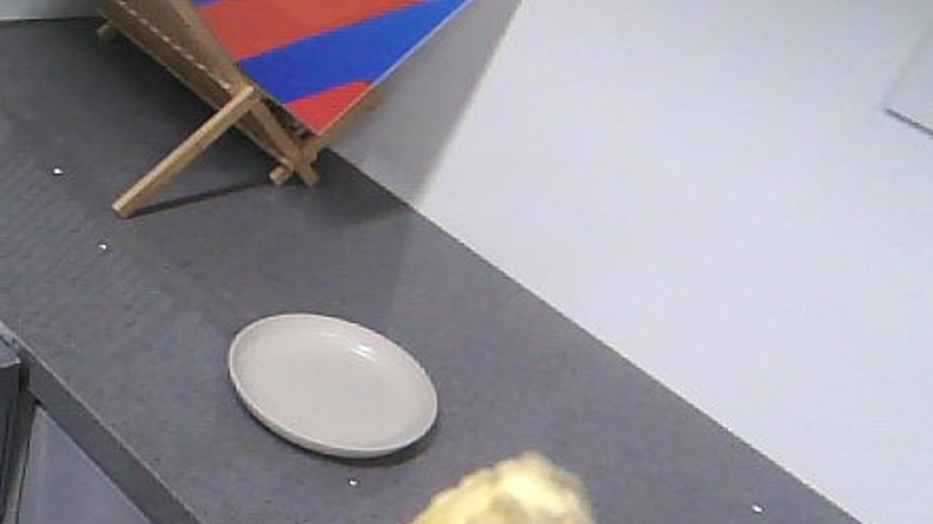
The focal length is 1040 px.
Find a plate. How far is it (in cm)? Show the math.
Location: (330, 383)
Endpoints: (229, 351), (433, 419)
Span in pixels = sqrt((433 - 229)^2 + (419 - 351)^2) = 215 px
True span: about 19.6 cm
Depth = focal length * true span / span in pixels = 1040 * 19.6 / 215 = 94.8 cm
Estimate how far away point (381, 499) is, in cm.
88.8
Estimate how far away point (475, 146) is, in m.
1.261
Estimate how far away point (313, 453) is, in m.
0.907
